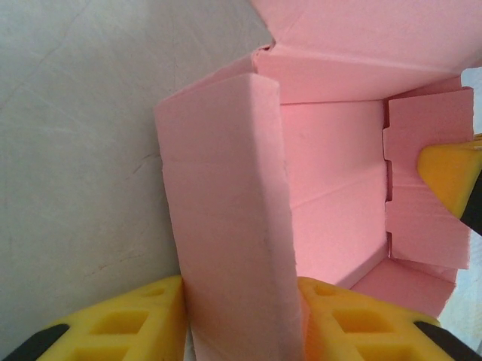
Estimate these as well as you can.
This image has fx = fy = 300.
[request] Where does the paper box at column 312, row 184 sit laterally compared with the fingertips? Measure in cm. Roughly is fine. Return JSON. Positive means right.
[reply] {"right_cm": 3}
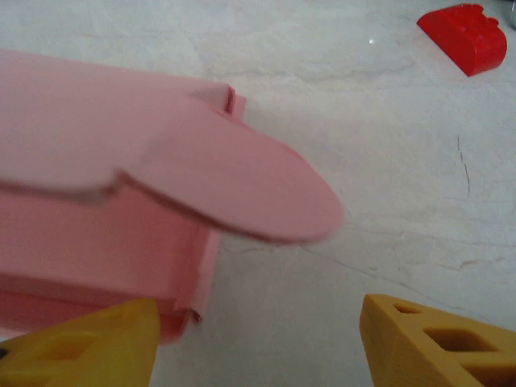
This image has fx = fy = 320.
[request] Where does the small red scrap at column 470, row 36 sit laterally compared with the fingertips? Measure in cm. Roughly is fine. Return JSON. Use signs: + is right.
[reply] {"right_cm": 15}
